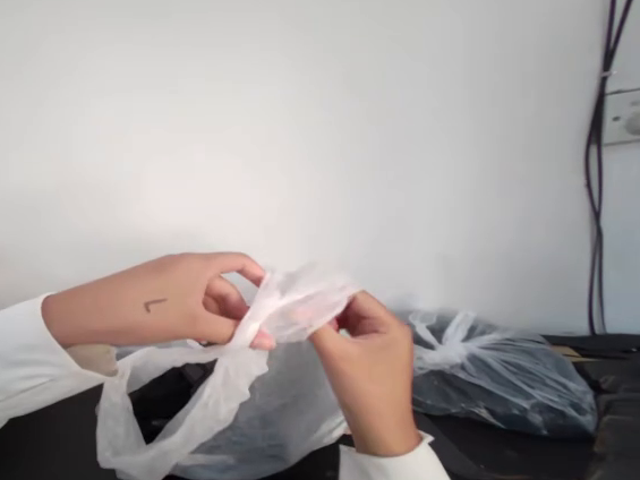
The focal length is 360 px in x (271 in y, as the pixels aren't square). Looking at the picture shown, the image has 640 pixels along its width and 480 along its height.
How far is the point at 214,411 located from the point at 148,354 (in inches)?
3.96

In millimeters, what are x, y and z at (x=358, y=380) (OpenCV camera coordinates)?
(20, 119, 246)

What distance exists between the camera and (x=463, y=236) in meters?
0.715

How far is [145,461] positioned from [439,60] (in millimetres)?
728

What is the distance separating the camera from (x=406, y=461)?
24.4 cm

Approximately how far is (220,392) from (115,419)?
13.7 centimetres

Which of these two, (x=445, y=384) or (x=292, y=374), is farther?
(x=445, y=384)

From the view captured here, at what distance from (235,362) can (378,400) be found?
93mm

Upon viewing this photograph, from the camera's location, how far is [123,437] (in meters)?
0.283

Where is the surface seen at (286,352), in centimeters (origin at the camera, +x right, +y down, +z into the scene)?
(-3.2, 13.4, 32.8)

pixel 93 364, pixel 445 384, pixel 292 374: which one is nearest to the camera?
pixel 93 364

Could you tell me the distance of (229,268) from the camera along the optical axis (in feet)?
0.747

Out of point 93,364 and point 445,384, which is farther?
point 445,384

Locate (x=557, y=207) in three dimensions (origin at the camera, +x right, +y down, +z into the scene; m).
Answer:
(0.347, -0.064, 0.713)

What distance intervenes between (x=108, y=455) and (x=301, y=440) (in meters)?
0.187

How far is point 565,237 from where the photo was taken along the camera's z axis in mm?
739

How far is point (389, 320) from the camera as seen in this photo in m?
0.269

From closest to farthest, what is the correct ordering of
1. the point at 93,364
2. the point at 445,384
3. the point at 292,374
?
the point at 93,364, the point at 292,374, the point at 445,384

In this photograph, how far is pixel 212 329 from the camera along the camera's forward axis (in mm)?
200

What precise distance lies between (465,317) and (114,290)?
0.583 meters

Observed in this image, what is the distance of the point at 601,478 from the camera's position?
1.551 feet

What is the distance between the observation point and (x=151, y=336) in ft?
0.569

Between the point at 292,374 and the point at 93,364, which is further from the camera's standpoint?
the point at 292,374
